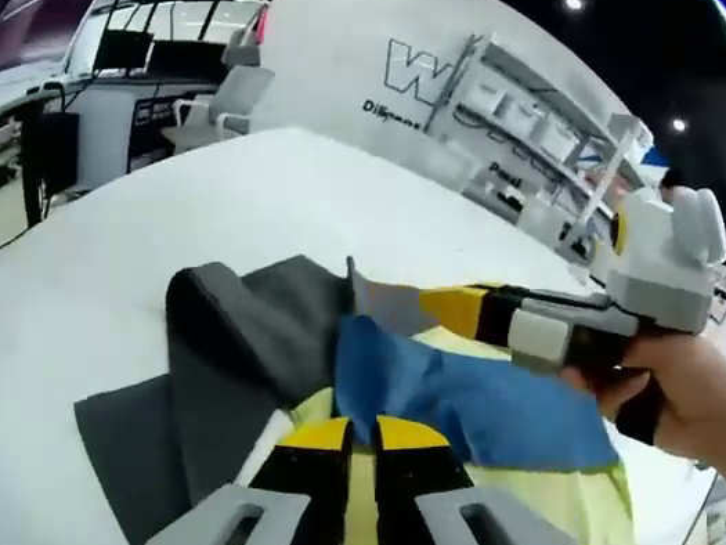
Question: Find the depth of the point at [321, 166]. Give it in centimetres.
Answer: The camera is 57.2cm from the point at [321, 166].

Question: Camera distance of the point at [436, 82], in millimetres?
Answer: 2160mm.

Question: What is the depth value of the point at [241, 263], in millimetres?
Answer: The point at [241, 263] sits about 228mm away.

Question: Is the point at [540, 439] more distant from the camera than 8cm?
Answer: yes

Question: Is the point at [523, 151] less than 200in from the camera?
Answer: yes

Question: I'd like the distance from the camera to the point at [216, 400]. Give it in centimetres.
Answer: Maybe 12.7cm.

